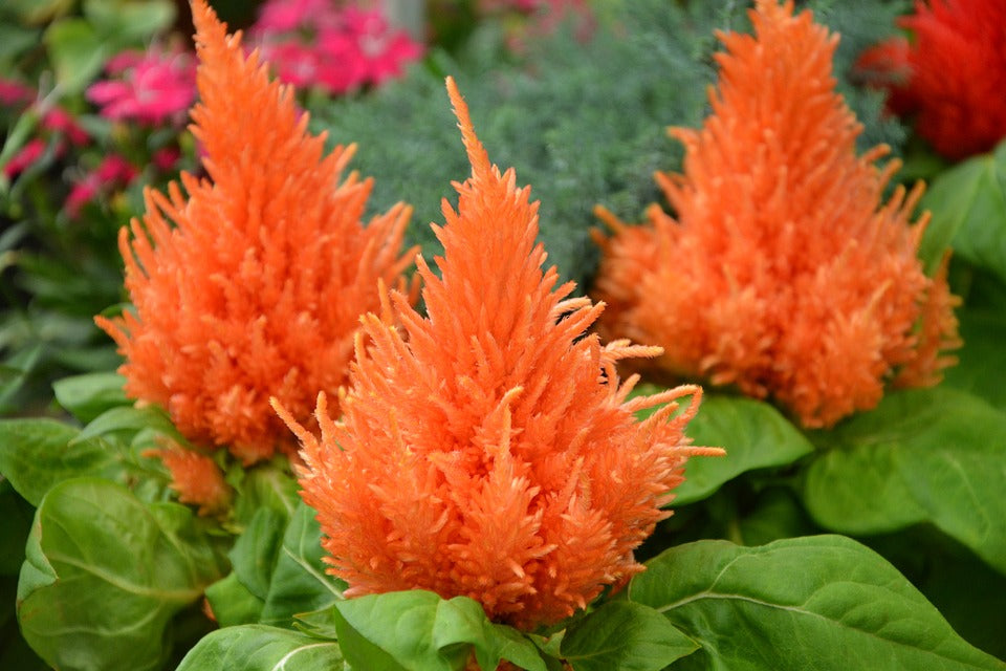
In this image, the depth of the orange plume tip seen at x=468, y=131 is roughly 0.319 meters.
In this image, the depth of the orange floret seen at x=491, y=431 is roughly 0.331 meters.
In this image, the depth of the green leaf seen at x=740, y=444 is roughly 0.415 meters.
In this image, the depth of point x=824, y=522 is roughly 0.414 meters.
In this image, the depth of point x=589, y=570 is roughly 0.330 meters.
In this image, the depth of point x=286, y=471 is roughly 0.414 meters.
